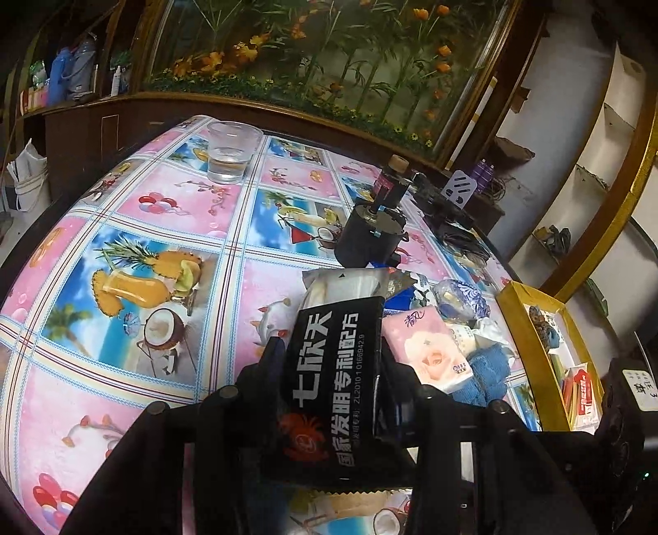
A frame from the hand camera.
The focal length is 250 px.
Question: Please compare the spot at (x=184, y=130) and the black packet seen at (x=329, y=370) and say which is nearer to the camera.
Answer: The black packet seen at (x=329, y=370) sits closer.

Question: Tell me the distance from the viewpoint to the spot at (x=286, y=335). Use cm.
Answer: Somewhere near 19 centimetres.

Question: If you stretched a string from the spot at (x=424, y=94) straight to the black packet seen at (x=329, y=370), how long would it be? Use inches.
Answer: I'd say 63 inches.

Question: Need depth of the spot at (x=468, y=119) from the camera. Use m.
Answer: 1.13 metres or so.

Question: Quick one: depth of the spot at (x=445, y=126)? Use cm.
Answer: Roughly 125 centimetres.

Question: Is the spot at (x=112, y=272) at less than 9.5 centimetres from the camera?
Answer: nope

